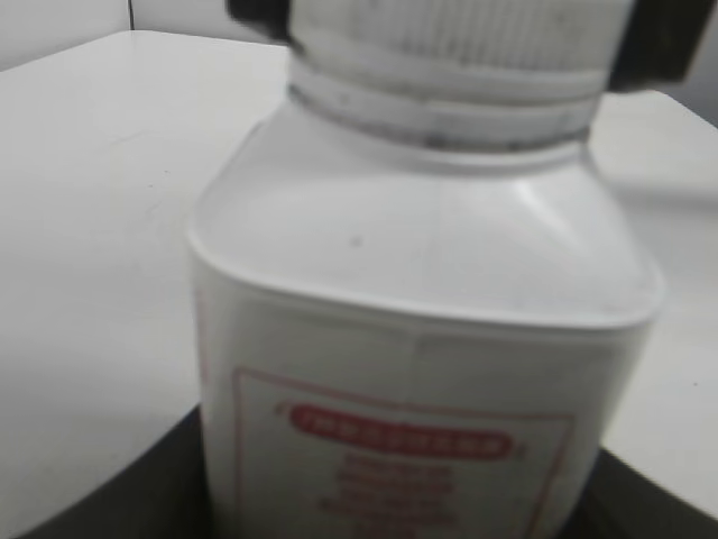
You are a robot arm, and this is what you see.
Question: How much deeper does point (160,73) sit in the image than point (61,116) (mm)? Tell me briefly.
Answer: Point (160,73) is farther by 102 millimeters.

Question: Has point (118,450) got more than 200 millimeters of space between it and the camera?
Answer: no

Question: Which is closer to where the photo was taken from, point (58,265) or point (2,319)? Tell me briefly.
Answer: It's point (2,319).

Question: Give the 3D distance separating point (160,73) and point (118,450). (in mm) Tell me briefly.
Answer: It comes to 384 millimeters.

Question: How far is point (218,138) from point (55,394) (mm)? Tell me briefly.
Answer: About 221 millimeters.

